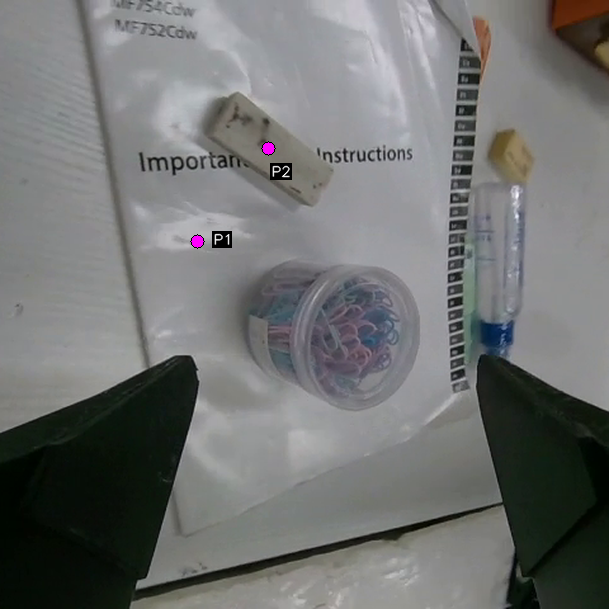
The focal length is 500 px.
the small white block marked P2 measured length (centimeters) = 5.6
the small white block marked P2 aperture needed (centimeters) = 2.2
